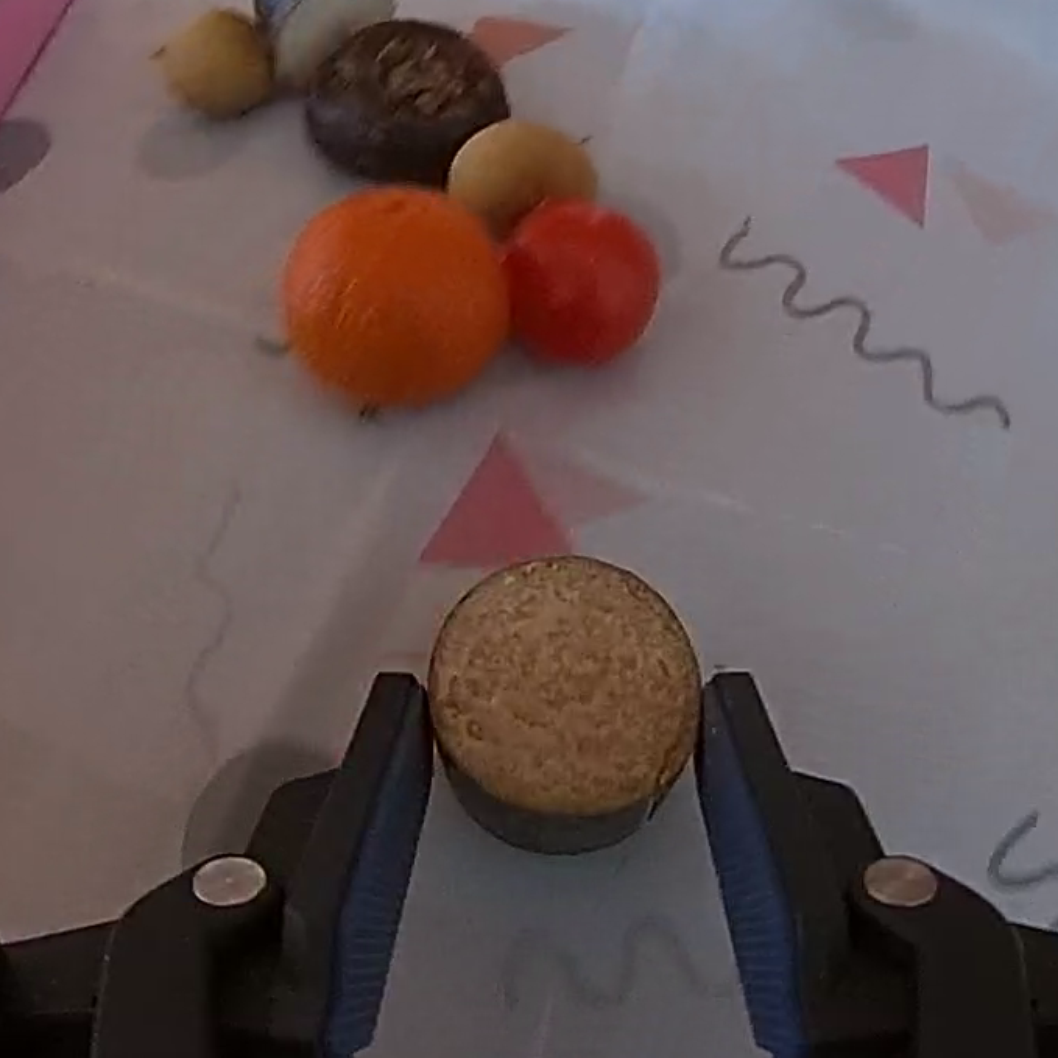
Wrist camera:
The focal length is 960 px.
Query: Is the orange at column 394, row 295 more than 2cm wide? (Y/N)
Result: Y
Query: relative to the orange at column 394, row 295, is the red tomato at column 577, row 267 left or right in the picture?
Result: right
